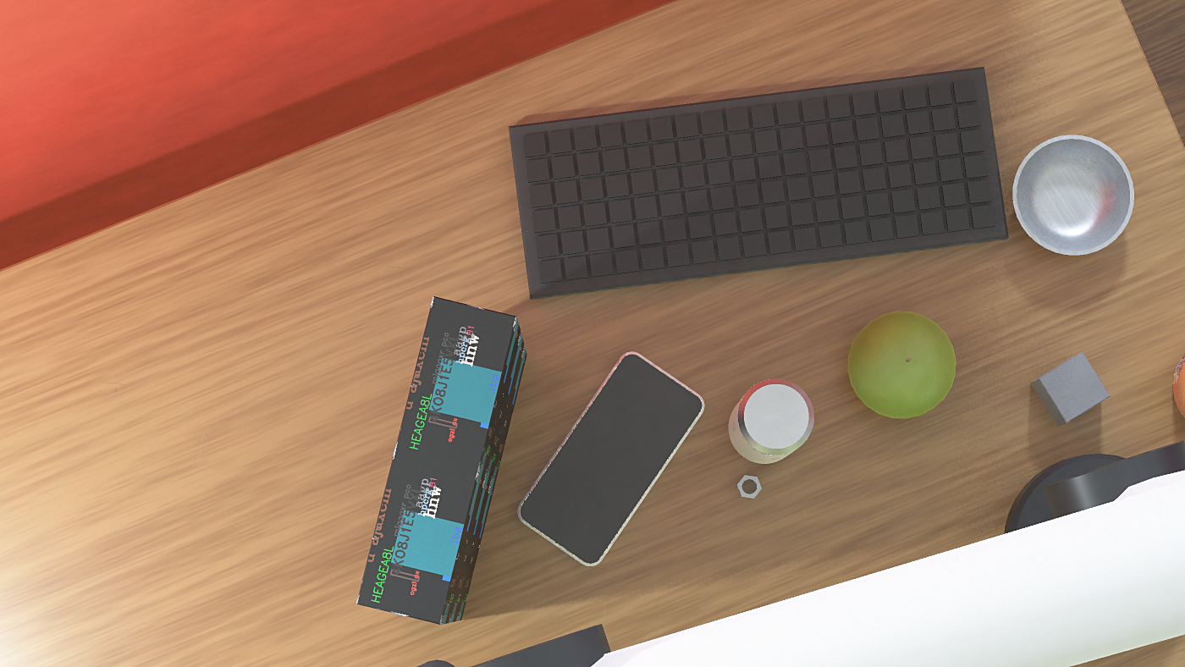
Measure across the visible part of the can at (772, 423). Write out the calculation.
Physical size ≈ 5.2 cm
Edges: (744, 395), (797, 448)
Size in pixels = √((797 − 744)² + (448 − 395)²) = 75 px
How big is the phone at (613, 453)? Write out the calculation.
Physical size ≈ 15.1 cm
Edges: (552, 543), (668, 374)
Size in pixels = √((668 − 552)² + (543 − 374)²) = 205 px
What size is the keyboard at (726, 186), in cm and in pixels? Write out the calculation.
Physical size ≈ 35.7 cm
Edges: (519, 212), (995, 153)
Size in pixels = √((995 − 519)² + (212 − 153)²) = 480 px
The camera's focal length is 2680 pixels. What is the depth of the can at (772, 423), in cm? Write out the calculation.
Depth = focal length × physical size / size in pixels = 2680 × 5.2 / 75 = 185.8 cm
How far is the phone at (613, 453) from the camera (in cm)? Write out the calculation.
Depth = focal length × physical size / size in pixels = 2680 × 15.1 / 205 = 197.4 cm
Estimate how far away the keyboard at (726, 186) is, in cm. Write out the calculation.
Depth = focal length × physical size / size in pixels = 2680 × 35.7 / 480 = 199.3 cm
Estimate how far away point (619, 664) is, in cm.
149.6
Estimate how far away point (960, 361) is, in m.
1.990
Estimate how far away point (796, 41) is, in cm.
201.3
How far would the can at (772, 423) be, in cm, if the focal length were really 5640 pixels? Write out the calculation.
Depth = focal length × physical size / size in pixels = 5640 × 5.2 / 75 = 391.0 cm
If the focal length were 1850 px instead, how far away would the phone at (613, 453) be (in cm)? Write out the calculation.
Depth = focal length × physical size / size in pixels = 1850 × 15.1 / 205 = 136.3 cm
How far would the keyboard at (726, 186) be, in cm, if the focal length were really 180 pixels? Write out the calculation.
Depth = focal length × physical size / size in pixels = 180 × 35.7 / 480 = 13.4 cm
